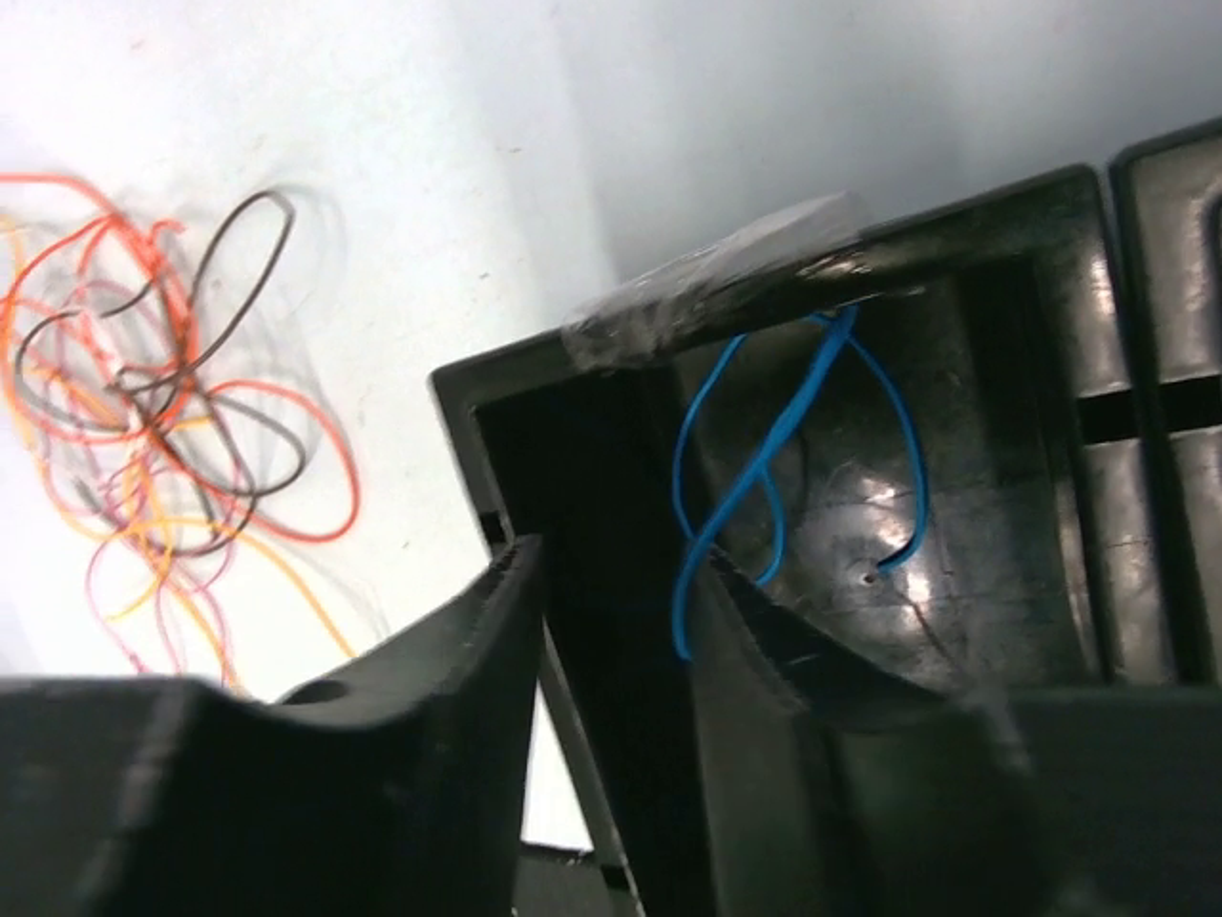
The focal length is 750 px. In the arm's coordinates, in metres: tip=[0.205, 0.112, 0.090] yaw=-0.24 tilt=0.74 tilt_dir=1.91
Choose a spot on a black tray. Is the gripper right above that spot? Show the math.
Black tray: pixel (1070, 213)
Spot straight below the gripper: (734, 456)
Gap right in the picture ≈ 0.070 m
Gap up in the picture ≈ 0.061 m
Picture right, in the arm's axes = (cos(yaw), sin(yaw)) = (cos(-0.24), sin(-0.24)) = (0.971, -0.238)
Picture up, in the arm's axes = (-sin(yaw), cos(yaw)) = (0.238, 0.971)
Move = gap right × picture right + gap up × picture up = 0.070 × (0.971, -0.238) + 0.061 × (0.238, 0.971) = (0.082, 0.043) m
Target = tip + move = (0.205, 0.112) + (0.082, 0.043) = (0.287, 0.155) m
Length of the move = √(0.082² + 0.043²) = 0.093 m
Lined up (within 0.02 m)? 0.093 ≥ 0.02, so no
